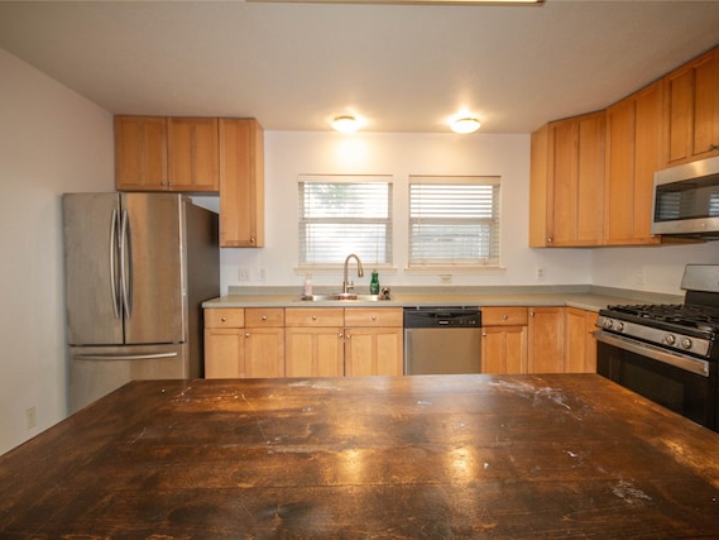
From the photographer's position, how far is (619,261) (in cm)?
313

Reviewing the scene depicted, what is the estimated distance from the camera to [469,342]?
2.83 meters

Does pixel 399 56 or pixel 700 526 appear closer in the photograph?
pixel 700 526

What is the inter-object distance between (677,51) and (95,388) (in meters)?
4.23

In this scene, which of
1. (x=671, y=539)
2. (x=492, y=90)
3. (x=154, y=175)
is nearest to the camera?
(x=671, y=539)

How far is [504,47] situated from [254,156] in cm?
202

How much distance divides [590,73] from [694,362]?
182 centimetres

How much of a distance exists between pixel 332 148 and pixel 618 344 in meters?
2.72

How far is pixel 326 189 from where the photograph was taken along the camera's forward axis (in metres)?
3.40

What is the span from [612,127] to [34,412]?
14.8 feet

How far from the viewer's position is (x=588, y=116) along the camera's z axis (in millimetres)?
2900

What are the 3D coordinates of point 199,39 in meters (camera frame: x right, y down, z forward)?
(-0.88, -1.26, 1.93)

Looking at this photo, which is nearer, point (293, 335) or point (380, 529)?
point (380, 529)

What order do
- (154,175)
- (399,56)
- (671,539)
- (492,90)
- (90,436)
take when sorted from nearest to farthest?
(671,539) < (90,436) < (399,56) < (492,90) < (154,175)

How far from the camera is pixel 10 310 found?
2.03 meters

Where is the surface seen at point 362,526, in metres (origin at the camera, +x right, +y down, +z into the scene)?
(0.00, 0.38, 0.52)

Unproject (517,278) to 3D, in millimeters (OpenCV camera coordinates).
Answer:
(1549, 86, 3456)

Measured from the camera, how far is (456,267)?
3.44 metres

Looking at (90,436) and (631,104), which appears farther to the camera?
(631,104)

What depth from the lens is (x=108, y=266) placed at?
2.40 m

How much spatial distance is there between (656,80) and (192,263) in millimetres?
3499

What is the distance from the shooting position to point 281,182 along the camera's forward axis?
11.0 feet

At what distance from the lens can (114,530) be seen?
1.68 feet
